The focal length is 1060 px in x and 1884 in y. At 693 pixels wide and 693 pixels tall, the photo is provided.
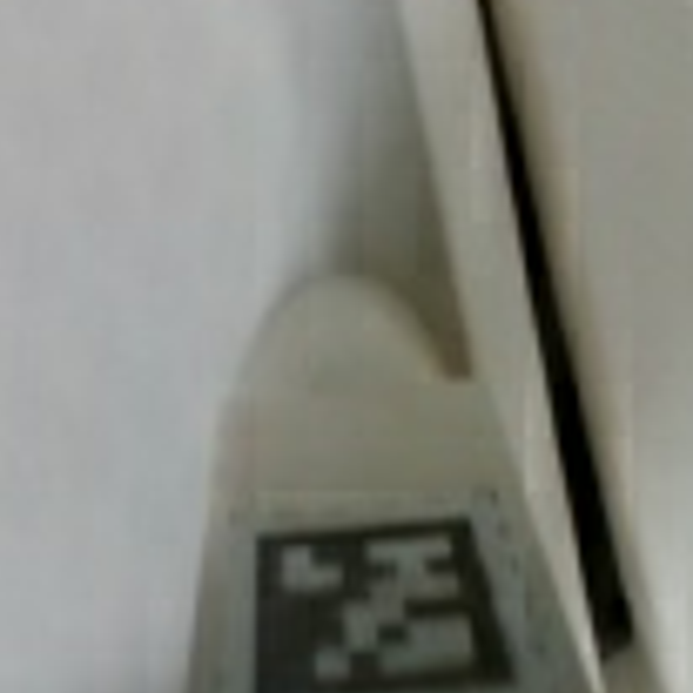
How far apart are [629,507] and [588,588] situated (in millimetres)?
12

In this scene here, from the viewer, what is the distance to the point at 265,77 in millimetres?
140

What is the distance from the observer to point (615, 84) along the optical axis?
0.116 m

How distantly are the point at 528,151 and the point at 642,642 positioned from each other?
3.8 centimetres

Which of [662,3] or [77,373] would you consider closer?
[662,3]

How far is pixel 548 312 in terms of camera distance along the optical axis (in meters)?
0.128

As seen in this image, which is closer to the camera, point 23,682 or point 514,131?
point 514,131

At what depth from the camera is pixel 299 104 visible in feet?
0.463

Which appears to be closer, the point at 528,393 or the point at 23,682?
the point at 528,393

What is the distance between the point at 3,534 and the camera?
0.484 feet

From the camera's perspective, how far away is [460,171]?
0.119m

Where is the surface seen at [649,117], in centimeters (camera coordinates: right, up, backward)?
(3.3, 1.4, -11.7)

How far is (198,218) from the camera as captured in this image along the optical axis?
14.3 centimetres

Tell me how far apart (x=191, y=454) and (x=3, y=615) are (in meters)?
0.030

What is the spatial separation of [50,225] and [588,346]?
7.1 cm

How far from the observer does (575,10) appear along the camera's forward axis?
0.377 ft

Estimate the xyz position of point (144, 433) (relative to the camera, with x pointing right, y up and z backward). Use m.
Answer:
(-0.028, -0.007, -0.146)

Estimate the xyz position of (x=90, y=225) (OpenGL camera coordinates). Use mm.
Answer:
(-34, 9, -142)

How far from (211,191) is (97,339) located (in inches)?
0.77

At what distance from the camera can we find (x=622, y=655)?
0.444 feet
